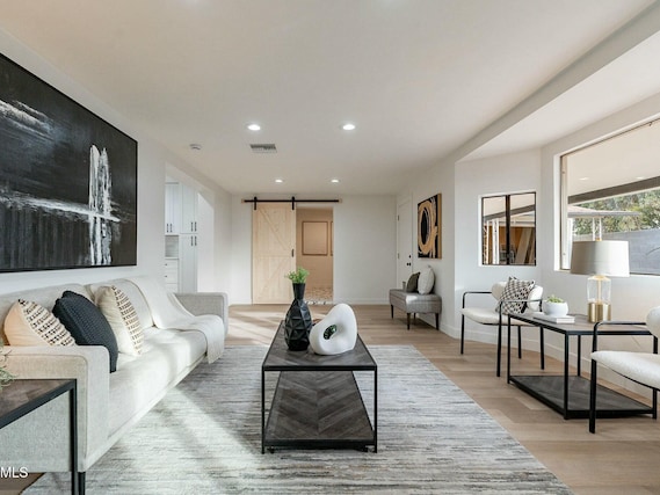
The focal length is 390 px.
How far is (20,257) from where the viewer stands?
224 cm

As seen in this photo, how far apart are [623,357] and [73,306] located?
3261 mm

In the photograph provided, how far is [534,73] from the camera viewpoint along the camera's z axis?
2.84 meters

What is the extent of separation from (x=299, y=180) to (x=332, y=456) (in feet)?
17.4

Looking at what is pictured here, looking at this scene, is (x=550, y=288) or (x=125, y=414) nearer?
(x=125, y=414)

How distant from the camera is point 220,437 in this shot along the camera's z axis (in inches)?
90.0

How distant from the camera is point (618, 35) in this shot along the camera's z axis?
7.62 ft

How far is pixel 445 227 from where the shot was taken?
5.45m

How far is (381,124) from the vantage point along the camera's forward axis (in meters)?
3.88

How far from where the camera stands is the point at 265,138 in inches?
169

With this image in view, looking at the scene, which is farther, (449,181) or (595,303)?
(449,181)

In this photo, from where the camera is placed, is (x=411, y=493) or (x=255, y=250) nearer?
(x=411, y=493)

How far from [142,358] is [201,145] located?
113 inches

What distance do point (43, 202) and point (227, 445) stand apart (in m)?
1.92

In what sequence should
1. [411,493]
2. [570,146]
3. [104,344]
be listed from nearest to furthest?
[411,493], [104,344], [570,146]

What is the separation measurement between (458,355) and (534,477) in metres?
2.37

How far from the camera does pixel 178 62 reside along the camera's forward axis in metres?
2.57

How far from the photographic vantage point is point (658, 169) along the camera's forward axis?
10.3 feet

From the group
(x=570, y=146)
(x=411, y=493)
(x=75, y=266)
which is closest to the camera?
(x=411, y=493)

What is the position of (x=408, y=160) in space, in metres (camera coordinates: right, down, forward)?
(1.10, -1.22, 5.46)

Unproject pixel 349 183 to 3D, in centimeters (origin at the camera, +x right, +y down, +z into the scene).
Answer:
(36, -119, 721)

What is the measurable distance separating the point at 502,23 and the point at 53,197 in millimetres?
2990

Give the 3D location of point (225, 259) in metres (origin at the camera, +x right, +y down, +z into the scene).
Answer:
(-2.16, 0.24, 7.86)
